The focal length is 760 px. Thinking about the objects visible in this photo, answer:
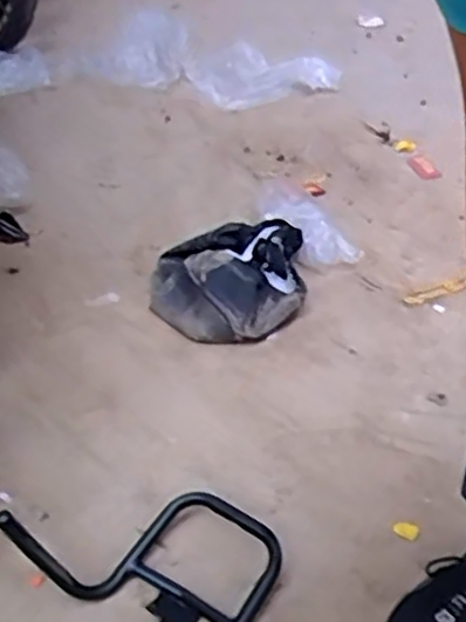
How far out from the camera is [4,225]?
1522 mm

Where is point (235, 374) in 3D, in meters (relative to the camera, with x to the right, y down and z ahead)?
(0.006, 0.099, 1.199)

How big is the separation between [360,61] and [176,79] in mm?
508

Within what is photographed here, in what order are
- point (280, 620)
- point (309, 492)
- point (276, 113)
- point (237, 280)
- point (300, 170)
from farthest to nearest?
point (276, 113) → point (300, 170) → point (237, 280) → point (309, 492) → point (280, 620)

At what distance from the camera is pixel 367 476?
104.0cm

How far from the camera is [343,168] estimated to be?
165.9 centimetres

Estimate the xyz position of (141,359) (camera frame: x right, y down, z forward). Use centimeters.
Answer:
(-14.4, 7.7, 123.2)

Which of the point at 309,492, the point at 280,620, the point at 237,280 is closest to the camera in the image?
the point at 280,620

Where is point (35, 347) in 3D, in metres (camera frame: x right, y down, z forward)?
(-0.323, 0.060, 1.290)

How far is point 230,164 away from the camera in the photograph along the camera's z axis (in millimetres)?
1741

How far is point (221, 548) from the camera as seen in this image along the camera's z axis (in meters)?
0.988

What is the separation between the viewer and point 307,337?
1259mm

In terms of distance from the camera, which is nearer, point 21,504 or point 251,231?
point 21,504

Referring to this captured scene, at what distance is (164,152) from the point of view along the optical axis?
5.770 ft

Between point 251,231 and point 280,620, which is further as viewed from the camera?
point 251,231

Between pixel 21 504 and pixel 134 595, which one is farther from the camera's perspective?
pixel 21 504

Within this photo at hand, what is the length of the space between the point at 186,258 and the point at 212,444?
15.38 inches

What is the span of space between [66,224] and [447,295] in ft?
2.473

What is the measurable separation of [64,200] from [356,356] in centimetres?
71.6

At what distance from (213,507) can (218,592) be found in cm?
10.7

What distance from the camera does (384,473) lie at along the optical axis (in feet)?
3.416

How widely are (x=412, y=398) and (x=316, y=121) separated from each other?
36.19 inches

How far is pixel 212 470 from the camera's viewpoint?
1058 mm
